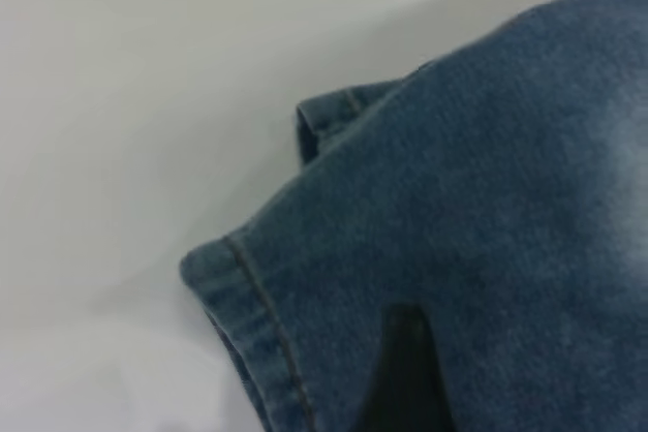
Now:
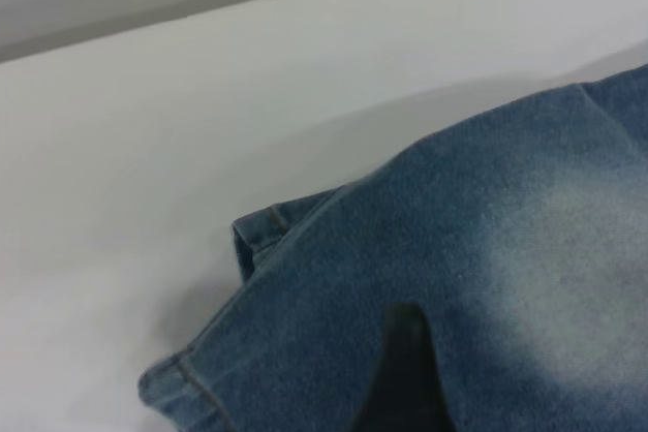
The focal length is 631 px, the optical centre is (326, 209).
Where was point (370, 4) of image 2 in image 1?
out of view
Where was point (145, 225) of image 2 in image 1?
[196, 112]
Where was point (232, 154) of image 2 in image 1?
[298, 40]
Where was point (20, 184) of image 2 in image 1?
[60, 55]
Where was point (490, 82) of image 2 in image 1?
out of view
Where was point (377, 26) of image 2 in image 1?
out of view
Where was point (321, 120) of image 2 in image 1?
[404, 9]
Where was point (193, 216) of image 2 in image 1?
[251, 106]
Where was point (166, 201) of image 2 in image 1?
[221, 87]
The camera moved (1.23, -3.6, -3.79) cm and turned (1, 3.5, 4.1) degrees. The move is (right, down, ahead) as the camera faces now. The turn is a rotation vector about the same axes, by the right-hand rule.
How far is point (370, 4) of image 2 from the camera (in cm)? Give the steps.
In image 1: out of view, so can't triangulate
Depth ≈ 31.6 cm
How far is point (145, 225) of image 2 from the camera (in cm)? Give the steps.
In image 1: (196, 112)
Lens distortion: small
With the camera's turn undone = (196, 112) rotated by (-1, -3.5, -4.1) degrees = (149, 133)
Parallax in y = 133 - 225 = -92 px
Pixels from centre = 133 - 209 = -76 px
Depth = (focal length * move down - pixels from centre * move ahead) / parallax = (631 * (-3.6) - (-76) * (-3.79)) / (-92) = (-2271.6 - 288.04) / (-92) = -2559.64 / (-92) = 27.8 cm
